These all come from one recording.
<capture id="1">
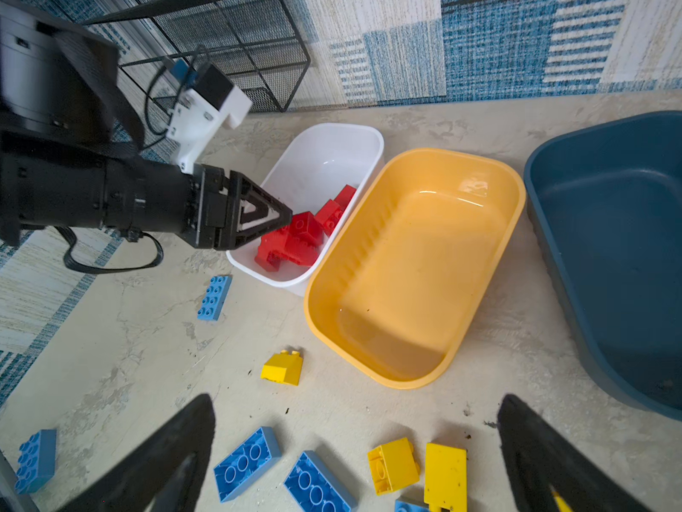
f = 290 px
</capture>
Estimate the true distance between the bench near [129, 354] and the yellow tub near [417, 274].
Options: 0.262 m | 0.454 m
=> 0.454 m
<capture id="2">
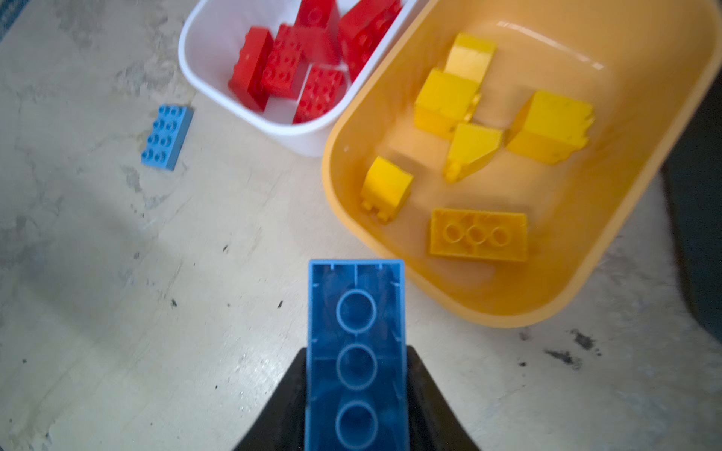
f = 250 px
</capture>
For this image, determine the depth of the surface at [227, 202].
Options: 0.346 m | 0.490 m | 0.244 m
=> 0.244 m
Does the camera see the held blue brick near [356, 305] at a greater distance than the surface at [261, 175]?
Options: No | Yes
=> No
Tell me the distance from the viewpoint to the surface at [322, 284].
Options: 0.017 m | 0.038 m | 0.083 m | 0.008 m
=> 0.083 m
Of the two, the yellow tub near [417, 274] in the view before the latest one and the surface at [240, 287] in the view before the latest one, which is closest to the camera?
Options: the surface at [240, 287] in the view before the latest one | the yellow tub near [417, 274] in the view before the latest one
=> the yellow tub near [417, 274] in the view before the latest one
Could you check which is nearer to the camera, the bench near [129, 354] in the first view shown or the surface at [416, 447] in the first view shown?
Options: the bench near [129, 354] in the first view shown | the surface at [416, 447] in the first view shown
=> the surface at [416, 447] in the first view shown
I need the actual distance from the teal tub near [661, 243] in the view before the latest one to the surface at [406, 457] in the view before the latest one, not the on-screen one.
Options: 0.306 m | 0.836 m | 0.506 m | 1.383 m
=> 0.306 m
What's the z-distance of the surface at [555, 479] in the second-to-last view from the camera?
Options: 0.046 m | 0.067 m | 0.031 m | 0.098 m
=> 0.067 m
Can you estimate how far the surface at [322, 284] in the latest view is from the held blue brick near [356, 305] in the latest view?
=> 0.013 m
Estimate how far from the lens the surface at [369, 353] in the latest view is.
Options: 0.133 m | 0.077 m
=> 0.077 m
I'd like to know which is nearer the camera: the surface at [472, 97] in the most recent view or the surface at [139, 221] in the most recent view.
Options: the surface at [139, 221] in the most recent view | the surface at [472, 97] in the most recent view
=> the surface at [472, 97] in the most recent view
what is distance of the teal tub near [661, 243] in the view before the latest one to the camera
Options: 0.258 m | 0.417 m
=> 0.258 m
